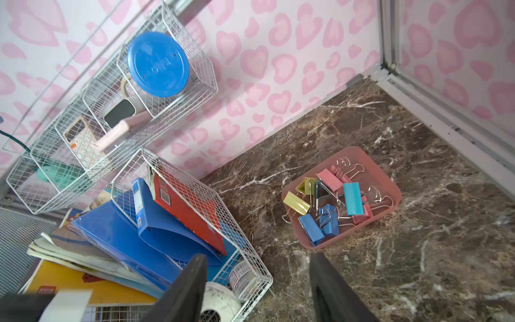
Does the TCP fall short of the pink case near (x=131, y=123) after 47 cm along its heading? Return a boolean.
false

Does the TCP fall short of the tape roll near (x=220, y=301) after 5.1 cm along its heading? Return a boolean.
true

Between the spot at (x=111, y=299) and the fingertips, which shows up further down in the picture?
the spot at (x=111, y=299)

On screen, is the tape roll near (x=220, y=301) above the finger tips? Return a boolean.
false

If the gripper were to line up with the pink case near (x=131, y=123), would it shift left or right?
left

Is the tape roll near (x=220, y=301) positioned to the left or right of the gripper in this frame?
left

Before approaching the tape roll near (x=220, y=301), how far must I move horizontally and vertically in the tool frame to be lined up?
6.6 cm to the left, 27.3 cm down

